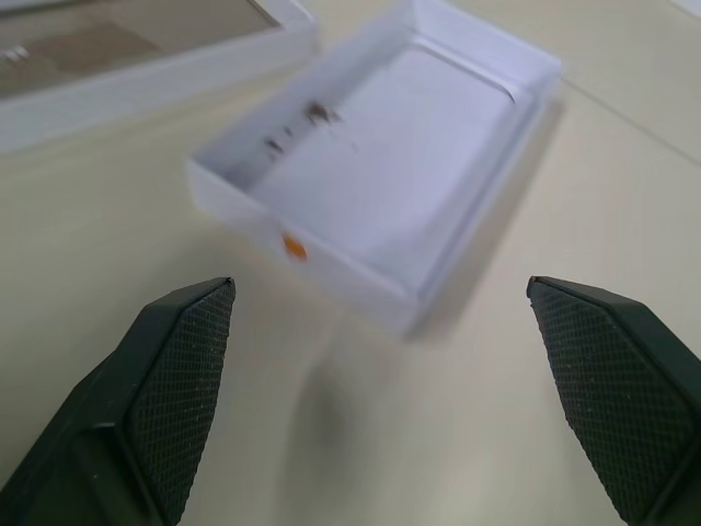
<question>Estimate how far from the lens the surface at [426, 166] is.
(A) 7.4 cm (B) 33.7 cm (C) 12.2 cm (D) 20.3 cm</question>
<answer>(D)</answer>
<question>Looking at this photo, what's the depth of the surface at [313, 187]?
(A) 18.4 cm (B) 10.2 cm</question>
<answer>(A)</answer>
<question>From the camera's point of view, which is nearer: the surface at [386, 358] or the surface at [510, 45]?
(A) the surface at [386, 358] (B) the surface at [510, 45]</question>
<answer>(A)</answer>
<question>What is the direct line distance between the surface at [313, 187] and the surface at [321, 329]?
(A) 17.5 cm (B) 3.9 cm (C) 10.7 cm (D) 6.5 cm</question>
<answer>(D)</answer>
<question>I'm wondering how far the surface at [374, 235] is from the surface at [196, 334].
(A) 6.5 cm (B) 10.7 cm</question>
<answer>(B)</answer>
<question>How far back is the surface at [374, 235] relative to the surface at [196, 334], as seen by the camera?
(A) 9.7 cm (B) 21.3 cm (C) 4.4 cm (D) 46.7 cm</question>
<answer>(A)</answer>
